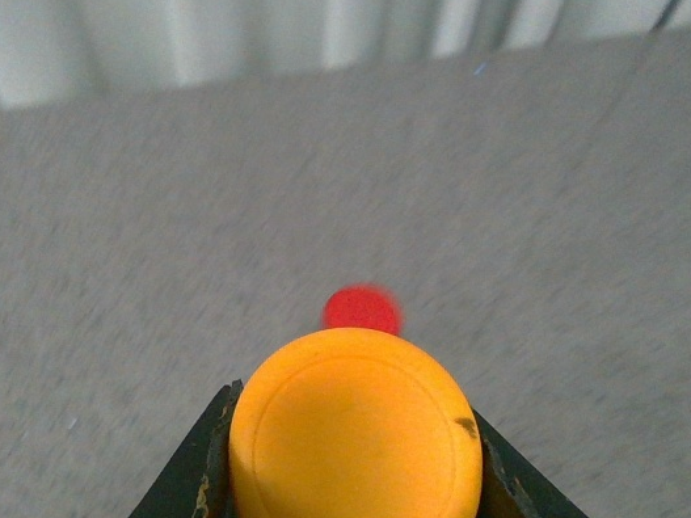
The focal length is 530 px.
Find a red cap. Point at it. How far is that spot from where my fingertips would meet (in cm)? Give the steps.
Where the fingertips would meet: at (333, 380), depth ≈ 10.2 cm
Red cap: at (359, 310), depth ≈ 24.8 cm
Forward = object depth - fingertip depth = 24.8 - 10.2 = 14.6 cm
Right of the fingertips ≈ 2.8 cm
Down from the fingertips ≈ -0.7 cm
Total distance = √(forward² + right² + down²) = √(14.6² + 2.8² + (-0.7)²) = 14.9 cm
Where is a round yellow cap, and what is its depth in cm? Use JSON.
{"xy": [355, 455], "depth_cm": 7.7}
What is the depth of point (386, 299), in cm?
25.1
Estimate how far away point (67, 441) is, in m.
0.289
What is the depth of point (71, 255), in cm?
37.0
